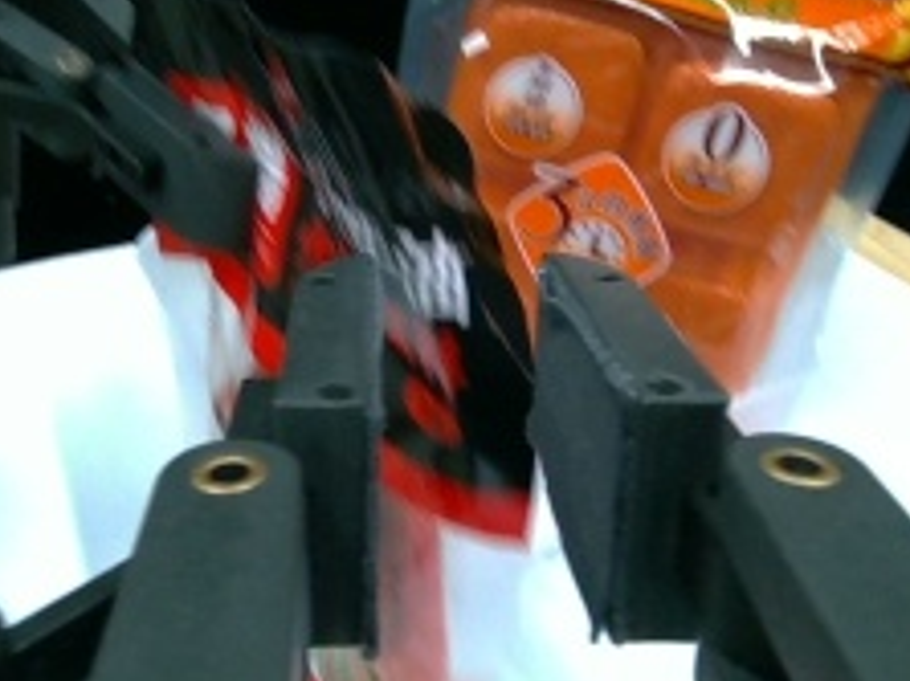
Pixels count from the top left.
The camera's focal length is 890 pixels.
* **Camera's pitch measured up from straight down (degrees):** 52
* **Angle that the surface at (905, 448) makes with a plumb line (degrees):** 90
